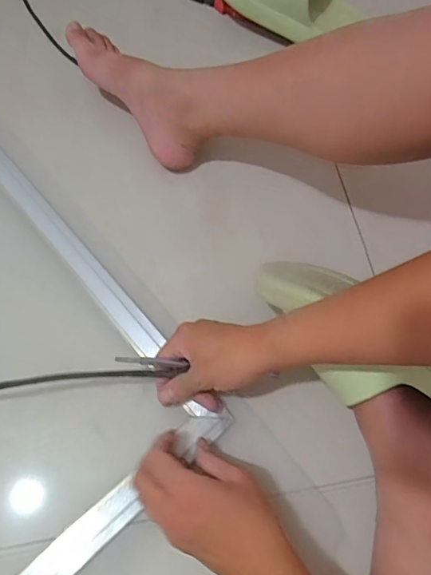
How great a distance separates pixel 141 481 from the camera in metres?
0.355

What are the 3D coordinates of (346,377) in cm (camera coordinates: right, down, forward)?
(11.2, 7.6, 39.0)

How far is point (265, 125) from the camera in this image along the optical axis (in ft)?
1.509

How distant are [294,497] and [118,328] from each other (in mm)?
233

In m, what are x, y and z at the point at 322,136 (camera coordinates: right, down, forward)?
(0.102, -0.145, 0.434)

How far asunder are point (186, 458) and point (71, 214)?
11.61 inches

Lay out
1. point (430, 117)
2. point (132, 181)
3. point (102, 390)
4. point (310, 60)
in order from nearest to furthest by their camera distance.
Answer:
1. point (430, 117)
2. point (310, 60)
3. point (102, 390)
4. point (132, 181)

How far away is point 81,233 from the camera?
50.5 cm

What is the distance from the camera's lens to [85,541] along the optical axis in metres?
0.390

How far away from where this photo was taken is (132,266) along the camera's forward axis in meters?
0.502

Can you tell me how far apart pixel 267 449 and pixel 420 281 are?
0.732 ft

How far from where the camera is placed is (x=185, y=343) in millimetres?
387

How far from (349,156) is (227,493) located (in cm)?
31.3

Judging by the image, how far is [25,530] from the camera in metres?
0.393

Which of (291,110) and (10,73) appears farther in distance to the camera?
(10,73)

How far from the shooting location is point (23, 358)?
0.451 metres

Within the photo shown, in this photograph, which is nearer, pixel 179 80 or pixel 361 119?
pixel 361 119

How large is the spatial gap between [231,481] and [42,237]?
32.1 centimetres

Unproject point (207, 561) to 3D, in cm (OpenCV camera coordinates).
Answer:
(-0.6, 20.2, 33.8)

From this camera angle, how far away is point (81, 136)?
0.562m

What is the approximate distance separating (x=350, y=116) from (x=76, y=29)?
14.59 inches

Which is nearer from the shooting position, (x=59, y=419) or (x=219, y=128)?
(x=59, y=419)

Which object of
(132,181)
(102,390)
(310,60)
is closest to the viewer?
(310,60)
